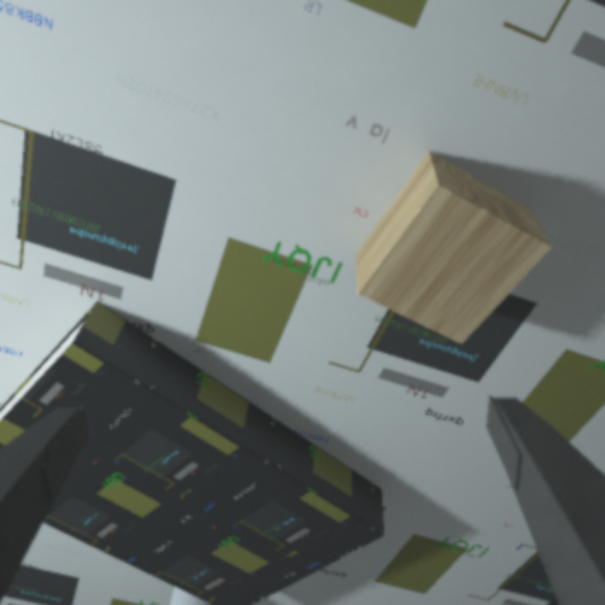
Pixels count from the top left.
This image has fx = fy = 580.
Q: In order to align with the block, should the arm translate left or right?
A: Right
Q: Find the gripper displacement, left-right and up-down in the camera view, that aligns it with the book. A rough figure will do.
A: Left by 6 centimetres, down by 13 centimetres
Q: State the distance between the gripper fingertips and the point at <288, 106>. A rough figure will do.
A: 14 centimetres
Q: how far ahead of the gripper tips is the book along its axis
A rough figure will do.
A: 14 centimetres
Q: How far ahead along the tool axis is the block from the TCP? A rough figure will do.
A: 10 centimetres
